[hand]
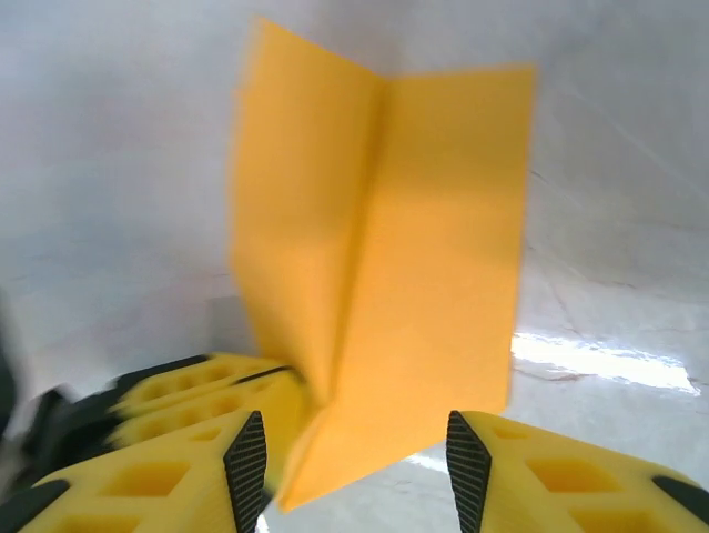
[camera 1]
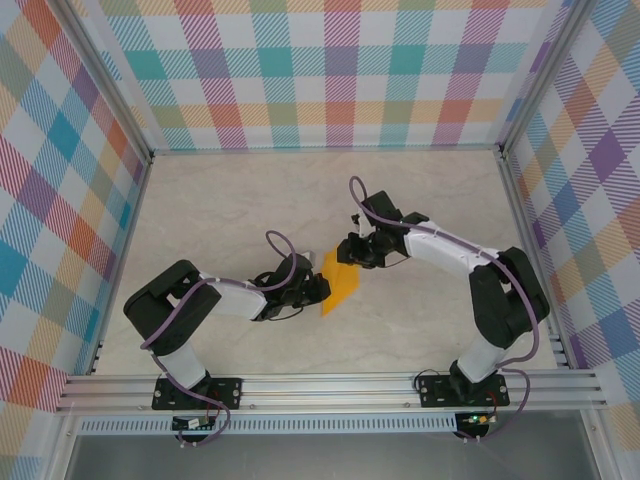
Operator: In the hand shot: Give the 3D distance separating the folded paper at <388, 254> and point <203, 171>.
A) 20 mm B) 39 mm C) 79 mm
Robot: C
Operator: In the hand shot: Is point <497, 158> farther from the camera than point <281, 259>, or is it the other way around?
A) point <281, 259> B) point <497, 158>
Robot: A
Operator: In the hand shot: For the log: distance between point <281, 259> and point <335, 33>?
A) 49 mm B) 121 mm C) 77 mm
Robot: C
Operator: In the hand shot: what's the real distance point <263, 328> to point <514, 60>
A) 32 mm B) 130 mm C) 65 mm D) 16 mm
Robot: B
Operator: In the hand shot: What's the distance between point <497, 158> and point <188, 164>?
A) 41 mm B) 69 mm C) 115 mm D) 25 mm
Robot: C
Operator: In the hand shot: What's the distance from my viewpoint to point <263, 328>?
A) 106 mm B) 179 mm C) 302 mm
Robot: B
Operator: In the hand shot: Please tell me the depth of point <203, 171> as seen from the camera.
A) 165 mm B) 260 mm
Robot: A
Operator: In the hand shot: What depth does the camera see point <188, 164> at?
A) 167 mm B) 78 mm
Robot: A
